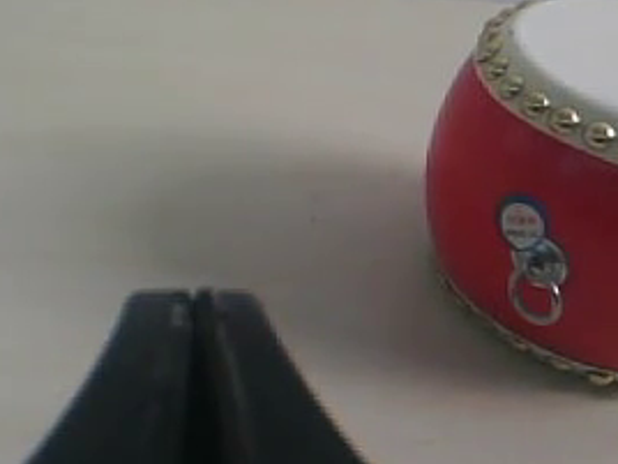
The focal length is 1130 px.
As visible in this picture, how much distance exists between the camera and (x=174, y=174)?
500 mm

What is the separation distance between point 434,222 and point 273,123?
0.129m

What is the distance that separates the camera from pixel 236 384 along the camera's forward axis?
0.318 ft

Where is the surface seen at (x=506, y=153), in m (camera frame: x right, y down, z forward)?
(0.067, -0.027, 0.399)

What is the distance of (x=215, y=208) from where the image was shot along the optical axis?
484 millimetres

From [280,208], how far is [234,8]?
0.634 ft

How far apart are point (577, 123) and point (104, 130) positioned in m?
0.229

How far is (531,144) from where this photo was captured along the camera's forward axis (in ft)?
1.280

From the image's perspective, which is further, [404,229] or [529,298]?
[404,229]

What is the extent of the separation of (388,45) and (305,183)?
0.506 ft

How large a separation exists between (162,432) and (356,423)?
0.314m

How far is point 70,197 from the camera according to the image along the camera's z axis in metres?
0.474

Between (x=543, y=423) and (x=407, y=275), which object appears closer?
(x=543, y=423)

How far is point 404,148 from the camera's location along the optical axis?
1.792ft

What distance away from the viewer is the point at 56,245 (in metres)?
0.446

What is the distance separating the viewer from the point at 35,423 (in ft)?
1.229

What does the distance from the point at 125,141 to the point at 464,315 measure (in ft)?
0.559

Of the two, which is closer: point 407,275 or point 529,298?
point 529,298

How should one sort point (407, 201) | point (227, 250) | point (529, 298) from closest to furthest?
point (529, 298)
point (227, 250)
point (407, 201)

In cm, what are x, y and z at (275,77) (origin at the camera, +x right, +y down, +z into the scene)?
(-1.7, -7.9, 58.4)

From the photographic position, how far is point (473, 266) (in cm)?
42.7

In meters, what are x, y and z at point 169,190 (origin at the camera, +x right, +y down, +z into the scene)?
(-0.060, -0.017, 0.490)

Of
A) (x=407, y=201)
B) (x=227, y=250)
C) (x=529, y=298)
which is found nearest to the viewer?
(x=529, y=298)
